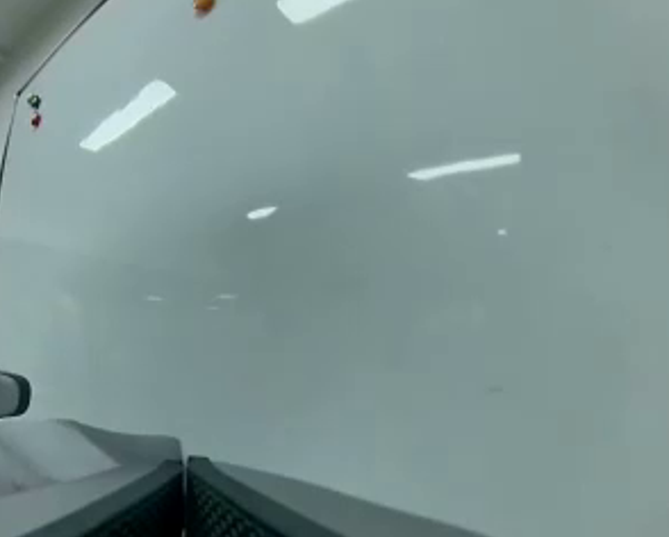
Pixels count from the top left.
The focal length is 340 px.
What's the depth of point <401, 292> in this frame? Approximately 8.7 inches
I'd like to know the distance between point <463, 92> and point <228, 337>. Approximately 9.4 inches
Which one is closer to the lens, point <228, 337> or point <112, 344>, in this image? Point <228, 337>
How far is point <46, 337> from me, looking through this camera? Approximately 13.8 inches
depth check: point <463, 92> vs point <465, 517>, which is farther Point <463, 92>
Depth of point <26, 23> from the viewer? Approximately 51.5 inches
